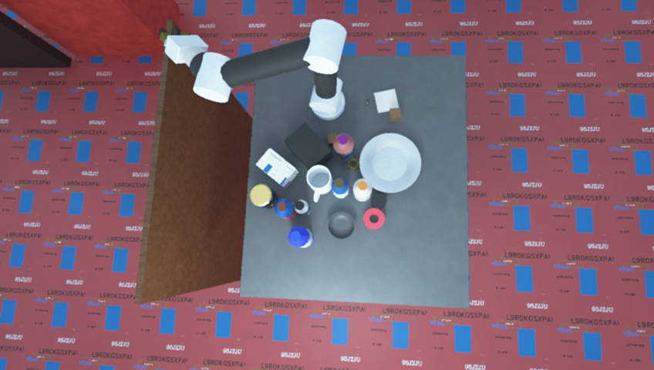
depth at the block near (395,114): 4.5 ft.
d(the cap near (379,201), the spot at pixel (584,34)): 6.3 ft.
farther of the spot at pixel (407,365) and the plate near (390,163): The spot at pixel (407,365).
